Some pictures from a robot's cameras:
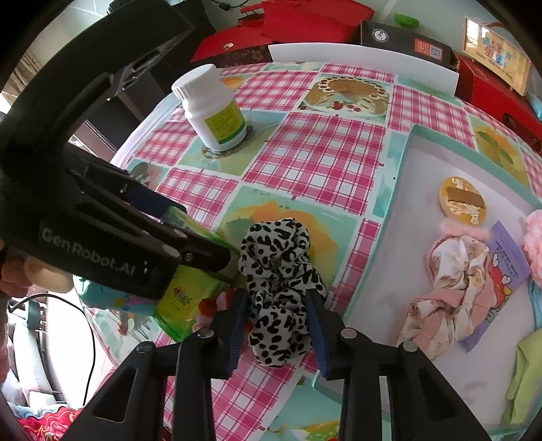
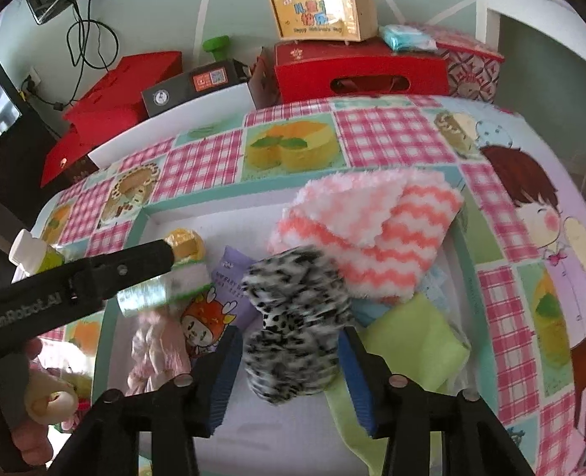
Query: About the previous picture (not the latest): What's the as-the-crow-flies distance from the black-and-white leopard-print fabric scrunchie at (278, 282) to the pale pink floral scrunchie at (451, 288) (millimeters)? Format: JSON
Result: {"value_mm": 114}
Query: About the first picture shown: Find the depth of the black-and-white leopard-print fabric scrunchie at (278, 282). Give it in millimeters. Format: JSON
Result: {"value_mm": 130}
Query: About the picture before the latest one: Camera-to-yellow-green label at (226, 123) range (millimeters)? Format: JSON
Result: {"value_mm": 196}
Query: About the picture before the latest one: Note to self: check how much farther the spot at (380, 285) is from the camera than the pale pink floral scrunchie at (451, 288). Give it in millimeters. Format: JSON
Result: {"value_mm": 38}
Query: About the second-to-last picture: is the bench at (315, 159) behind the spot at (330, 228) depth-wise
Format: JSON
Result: {"value": true}
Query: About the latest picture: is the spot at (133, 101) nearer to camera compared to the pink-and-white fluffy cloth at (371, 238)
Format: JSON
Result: {"value": false}
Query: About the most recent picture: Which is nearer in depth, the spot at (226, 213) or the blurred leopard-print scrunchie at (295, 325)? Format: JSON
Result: {"value": "blurred leopard-print scrunchie at (295, 325)"}
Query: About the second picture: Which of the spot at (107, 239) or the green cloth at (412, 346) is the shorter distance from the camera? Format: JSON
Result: {"value": "green cloth at (412, 346)"}
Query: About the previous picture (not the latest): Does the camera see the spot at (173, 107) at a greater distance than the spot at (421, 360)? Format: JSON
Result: {"value": true}
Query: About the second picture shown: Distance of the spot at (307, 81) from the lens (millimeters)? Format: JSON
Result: {"value_mm": 392}
